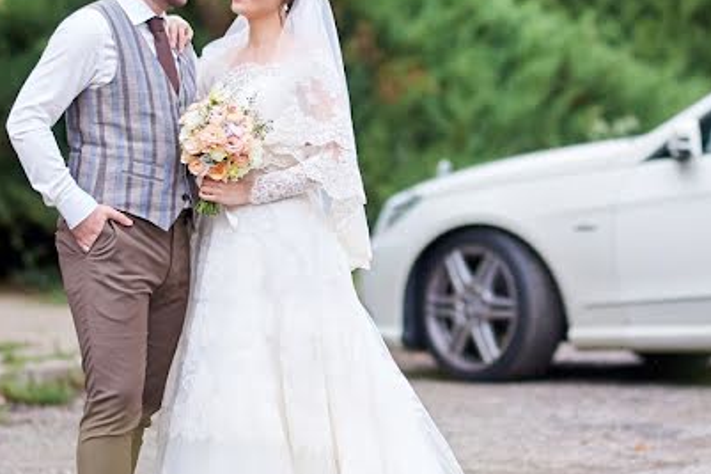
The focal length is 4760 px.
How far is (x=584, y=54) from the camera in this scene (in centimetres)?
3607

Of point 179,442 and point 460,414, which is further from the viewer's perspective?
point 460,414

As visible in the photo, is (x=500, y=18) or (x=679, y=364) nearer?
(x=679, y=364)

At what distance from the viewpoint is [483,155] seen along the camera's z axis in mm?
33771

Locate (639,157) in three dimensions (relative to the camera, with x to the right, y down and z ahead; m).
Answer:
(1.38, -0.39, 23.21)

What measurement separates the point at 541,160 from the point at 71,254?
37.7ft

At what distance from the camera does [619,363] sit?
25.9 m

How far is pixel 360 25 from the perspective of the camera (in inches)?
1285

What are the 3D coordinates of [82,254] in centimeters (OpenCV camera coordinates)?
(-72, 5, 1264)

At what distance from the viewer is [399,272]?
952 inches

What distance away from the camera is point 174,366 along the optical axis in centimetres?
1322

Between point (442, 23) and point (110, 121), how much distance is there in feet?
70.2

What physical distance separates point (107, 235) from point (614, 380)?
11.6 m

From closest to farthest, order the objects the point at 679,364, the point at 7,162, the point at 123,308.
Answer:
the point at 123,308 → the point at 679,364 → the point at 7,162

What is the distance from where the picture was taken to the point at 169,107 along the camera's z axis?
1297 cm

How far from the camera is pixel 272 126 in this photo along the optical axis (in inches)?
520

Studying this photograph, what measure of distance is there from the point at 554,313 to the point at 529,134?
37.0 feet

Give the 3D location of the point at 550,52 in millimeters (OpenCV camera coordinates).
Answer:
(1457, -1378, 35543)

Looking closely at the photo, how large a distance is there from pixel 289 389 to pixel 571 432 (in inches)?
270

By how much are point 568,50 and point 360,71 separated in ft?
12.4

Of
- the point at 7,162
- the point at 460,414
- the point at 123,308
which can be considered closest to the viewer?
the point at 123,308

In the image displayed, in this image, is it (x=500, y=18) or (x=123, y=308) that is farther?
(x=500, y=18)

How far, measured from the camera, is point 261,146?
13007 millimetres
